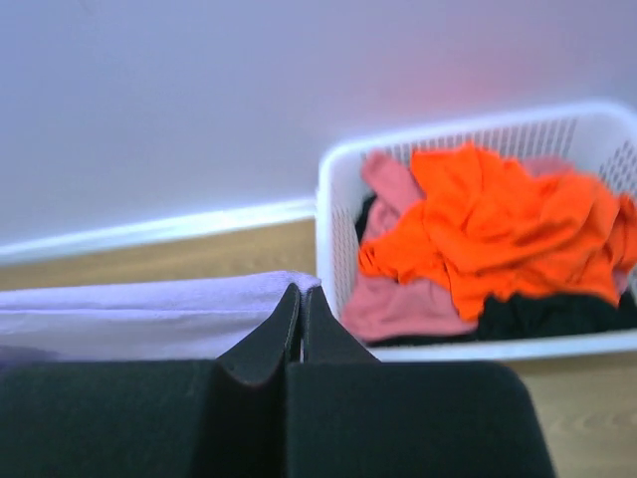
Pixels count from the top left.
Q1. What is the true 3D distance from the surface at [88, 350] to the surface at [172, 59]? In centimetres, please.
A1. 30.7 cm

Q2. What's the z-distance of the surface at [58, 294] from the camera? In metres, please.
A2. 0.194 m

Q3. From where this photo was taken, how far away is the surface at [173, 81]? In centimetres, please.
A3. 39.7 cm

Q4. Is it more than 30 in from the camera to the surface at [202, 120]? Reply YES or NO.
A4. NO

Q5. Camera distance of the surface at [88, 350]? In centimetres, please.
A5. 16.7 cm

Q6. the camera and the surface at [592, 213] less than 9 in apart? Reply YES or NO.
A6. NO

